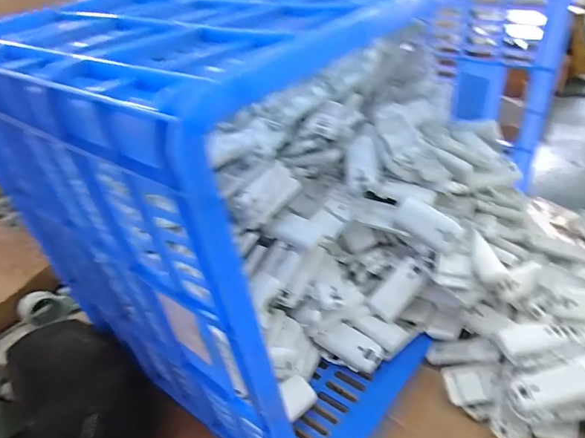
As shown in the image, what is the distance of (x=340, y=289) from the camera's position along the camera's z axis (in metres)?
0.60

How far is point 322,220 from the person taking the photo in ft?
1.94

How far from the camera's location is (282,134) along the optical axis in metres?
0.63

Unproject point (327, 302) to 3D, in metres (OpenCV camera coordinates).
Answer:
(0.049, 0.112, 0.567)

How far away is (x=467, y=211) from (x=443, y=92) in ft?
0.69

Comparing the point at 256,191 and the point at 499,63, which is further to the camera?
the point at 499,63

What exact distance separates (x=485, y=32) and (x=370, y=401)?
1.864 feet

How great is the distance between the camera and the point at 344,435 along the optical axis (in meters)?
0.51

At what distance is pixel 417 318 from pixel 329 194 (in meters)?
0.22

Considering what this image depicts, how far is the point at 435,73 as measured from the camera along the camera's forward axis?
0.73 metres

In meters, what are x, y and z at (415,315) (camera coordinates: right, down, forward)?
(0.179, 0.141, 0.607)

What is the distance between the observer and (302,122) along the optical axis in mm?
640

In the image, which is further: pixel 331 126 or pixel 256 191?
pixel 331 126

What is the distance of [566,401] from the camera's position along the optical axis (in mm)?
468

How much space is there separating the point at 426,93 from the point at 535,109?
16.8cm

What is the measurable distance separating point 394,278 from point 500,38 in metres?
0.40

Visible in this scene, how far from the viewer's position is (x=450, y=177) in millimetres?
618

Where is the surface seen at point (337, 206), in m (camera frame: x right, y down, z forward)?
(0.068, -0.016, 0.626)

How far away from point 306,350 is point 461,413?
218mm

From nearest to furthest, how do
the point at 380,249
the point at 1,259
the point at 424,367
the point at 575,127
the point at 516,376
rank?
the point at 516,376 < the point at 424,367 < the point at 380,249 < the point at 1,259 < the point at 575,127

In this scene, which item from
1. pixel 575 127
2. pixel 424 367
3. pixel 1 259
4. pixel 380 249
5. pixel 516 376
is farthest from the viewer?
pixel 575 127

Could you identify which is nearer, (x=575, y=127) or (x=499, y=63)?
(x=499, y=63)

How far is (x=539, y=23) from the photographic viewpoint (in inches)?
24.30
